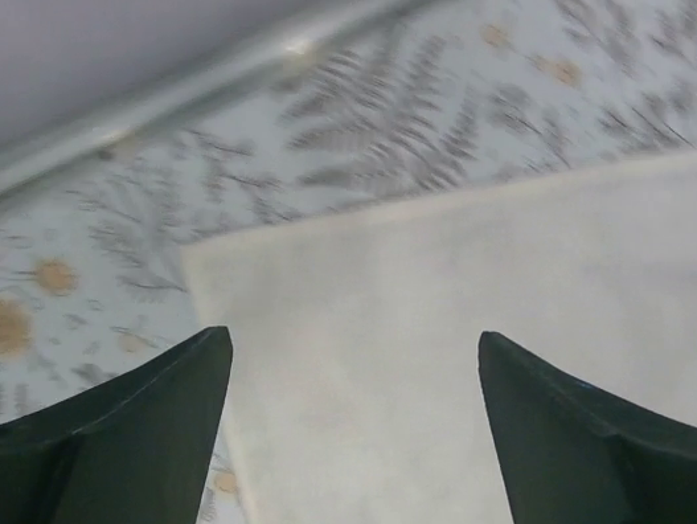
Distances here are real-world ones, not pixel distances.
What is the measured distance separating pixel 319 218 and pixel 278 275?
3.5 cm

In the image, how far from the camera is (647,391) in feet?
0.917

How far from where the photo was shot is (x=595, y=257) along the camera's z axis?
0.269 m

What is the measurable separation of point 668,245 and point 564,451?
0.230 meters

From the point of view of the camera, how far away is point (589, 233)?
26.8 cm

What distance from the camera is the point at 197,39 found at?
0.248 metres

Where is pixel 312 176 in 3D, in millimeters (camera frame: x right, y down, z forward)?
(-17, -42, 256)

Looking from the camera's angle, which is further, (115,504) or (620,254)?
(620,254)

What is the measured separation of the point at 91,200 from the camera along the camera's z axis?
0.251 meters

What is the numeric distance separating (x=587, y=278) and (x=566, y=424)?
205 millimetres

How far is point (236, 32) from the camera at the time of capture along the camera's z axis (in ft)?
0.825

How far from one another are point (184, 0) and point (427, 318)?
7.29 inches

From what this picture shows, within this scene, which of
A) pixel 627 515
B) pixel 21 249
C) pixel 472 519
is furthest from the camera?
pixel 472 519

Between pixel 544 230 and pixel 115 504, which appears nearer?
pixel 115 504

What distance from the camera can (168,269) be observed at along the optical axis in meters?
0.256

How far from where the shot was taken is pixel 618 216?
26.7 centimetres

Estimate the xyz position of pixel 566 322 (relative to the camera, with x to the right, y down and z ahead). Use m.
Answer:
(0.116, 0.032, 0.272)

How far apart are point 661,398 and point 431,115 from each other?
0.201m

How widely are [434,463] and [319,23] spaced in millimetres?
233

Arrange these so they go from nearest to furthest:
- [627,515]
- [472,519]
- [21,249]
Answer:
[627,515], [21,249], [472,519]

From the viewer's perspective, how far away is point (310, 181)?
25.6 cm

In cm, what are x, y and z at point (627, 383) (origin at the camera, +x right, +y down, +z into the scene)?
(15.3, 6.6, 27.8)
